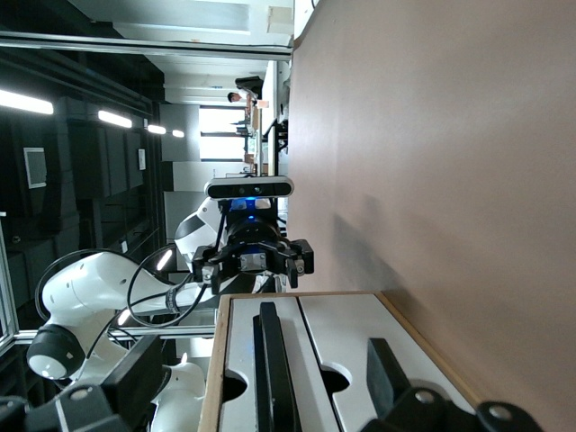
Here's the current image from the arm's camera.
the depth at the handle at x=273, y=369 in centimetres? Leave out the unit.
22.8
Give me the depth of the spot at pixel x=523, y=390. (Unit: centimetres) Leave out the unit.
22.0
Give the depth of the spot at pixel x=333, y=389 relative to the camera. (Unit: centimetres) Leave out the unit.
26.9
how far away is the spot at pixel x=229, y=231 from the camera in this shot
(Unit: centimetres) Leave out the unit.
48.2
Give me the depth of the spot at pixel x=381, y=377. (Unit: centimetres) Leave out the unit.
12.6
From the spot at pixel x=385, y=382, how far is the handle at x=273, y=369 in centimetres? Leave out the unit.
12.3
Tell me which of the spot at pixel x=295, y=254 and the spot at pixel x=385, y=382 is more distant from the lens.
spot at pixel x=295, y=254
What's the distance from my viewpoint to the spot at pixel x=346, y=195 in centimetres? Leave out the unit.
61.3
